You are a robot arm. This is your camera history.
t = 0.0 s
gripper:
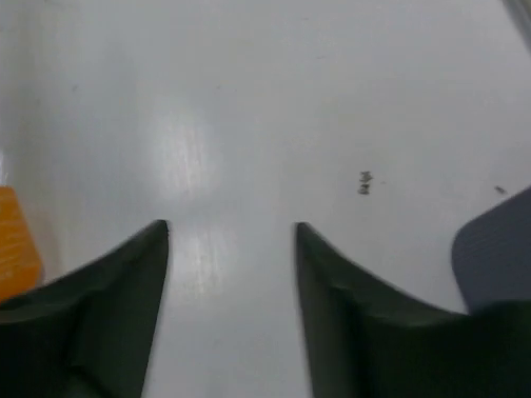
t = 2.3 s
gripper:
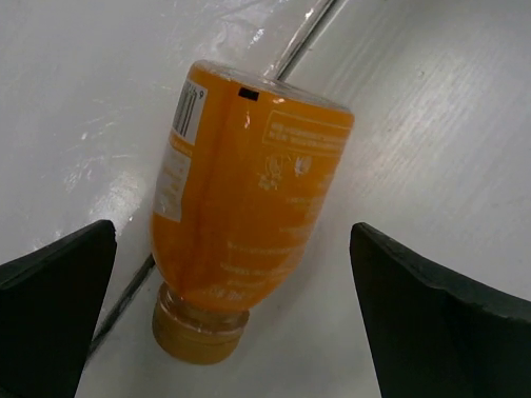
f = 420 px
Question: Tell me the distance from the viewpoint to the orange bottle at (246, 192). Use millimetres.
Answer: 132

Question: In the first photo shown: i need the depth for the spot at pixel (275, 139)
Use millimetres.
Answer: 463

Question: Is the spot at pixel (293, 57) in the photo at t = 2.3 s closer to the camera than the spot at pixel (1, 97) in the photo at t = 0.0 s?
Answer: yes

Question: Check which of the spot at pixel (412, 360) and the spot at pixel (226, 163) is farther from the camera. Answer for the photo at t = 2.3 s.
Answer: spot at pixel (226, 163)

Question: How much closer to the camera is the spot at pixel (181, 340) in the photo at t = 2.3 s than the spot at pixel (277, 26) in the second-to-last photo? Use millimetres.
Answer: 358

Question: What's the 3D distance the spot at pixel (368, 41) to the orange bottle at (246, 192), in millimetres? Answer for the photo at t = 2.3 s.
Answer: 106

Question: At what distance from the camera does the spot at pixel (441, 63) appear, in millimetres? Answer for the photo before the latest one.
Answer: 554

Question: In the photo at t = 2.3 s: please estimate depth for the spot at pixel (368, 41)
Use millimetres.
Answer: 190

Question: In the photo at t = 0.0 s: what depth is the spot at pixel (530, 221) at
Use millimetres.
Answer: 341

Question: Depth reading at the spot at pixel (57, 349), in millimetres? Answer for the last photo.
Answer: 105

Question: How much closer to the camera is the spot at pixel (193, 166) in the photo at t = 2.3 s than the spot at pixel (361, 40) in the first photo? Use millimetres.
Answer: 404

